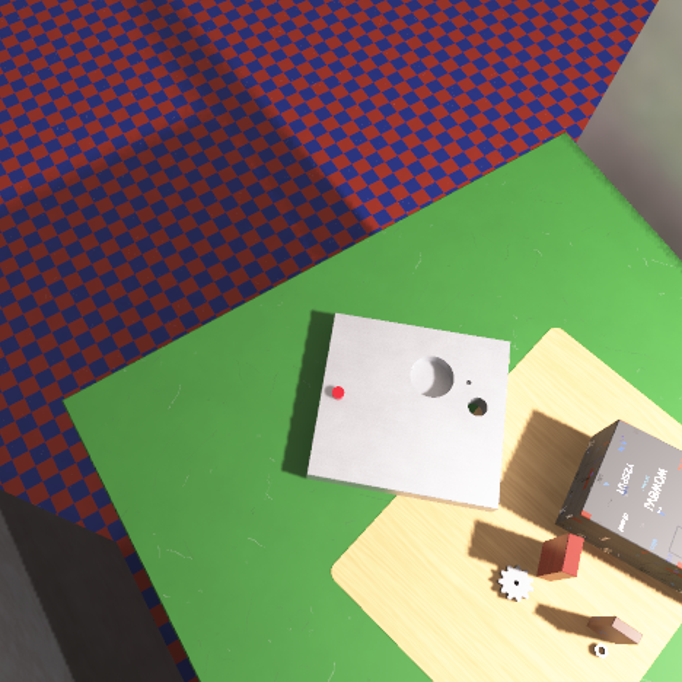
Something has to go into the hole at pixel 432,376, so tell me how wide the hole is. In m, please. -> 0.05 metres
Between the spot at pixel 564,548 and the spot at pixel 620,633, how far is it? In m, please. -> 0.10 metres
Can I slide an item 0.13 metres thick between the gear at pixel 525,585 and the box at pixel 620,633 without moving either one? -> no
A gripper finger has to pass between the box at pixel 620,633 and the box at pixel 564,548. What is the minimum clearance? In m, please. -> 0.05 metres
